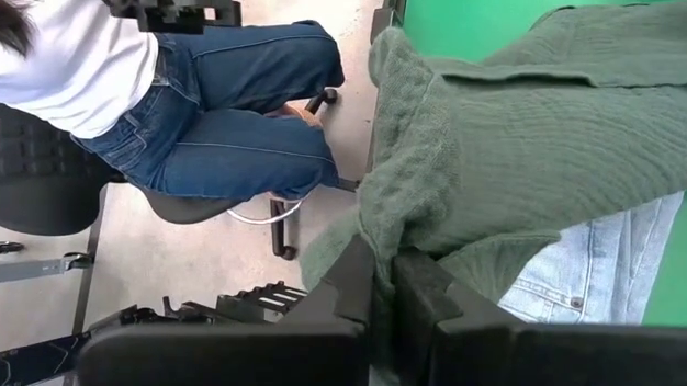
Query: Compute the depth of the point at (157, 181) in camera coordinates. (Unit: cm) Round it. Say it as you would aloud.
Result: Seventy-two centimetres.
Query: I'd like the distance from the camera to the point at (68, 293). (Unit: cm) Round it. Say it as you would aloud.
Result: One hundred ninety-seven centimetres.
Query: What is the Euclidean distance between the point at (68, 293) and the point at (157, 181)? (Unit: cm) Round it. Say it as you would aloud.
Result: One hundred eighty centimetres.
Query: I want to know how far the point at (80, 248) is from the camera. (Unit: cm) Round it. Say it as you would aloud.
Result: One hundred ninety-eight centimetres.
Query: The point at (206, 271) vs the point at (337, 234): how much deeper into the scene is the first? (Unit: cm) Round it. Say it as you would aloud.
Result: One hundred fifty-two centimetres.
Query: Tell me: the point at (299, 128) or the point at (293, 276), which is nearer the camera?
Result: The point at (299, 128).
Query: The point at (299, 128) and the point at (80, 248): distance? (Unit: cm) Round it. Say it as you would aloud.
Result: One hundred eighty-nine centimetres.
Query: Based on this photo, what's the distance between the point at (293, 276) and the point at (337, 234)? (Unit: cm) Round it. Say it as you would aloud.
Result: One hundred forty centimetres.
